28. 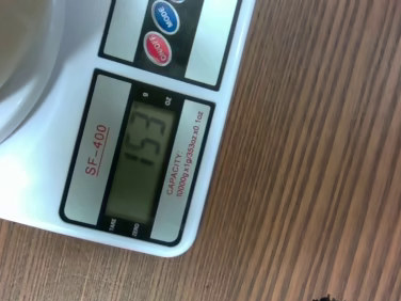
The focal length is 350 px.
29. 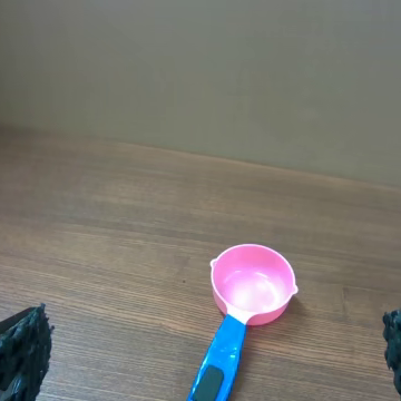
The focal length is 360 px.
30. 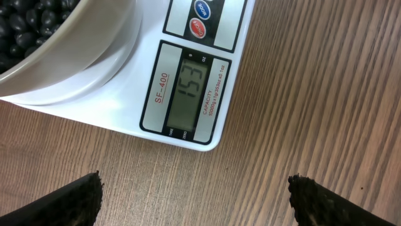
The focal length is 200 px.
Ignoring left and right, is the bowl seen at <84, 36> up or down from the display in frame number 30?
Up.
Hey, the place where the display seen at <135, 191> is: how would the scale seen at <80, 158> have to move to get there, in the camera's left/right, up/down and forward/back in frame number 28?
Right by 23 millimeters, down by 14 millimeters, forward by 3 millimeters.
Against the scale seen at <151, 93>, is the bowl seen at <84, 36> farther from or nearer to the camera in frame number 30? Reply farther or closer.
Closer.
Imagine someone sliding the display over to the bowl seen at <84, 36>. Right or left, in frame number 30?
Left.
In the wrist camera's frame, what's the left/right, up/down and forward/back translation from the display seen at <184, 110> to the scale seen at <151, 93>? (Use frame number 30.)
Left by 24 millimeters, up by 12 millimeters, back by 3 millimeters.
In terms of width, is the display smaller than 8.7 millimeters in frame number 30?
Nope.
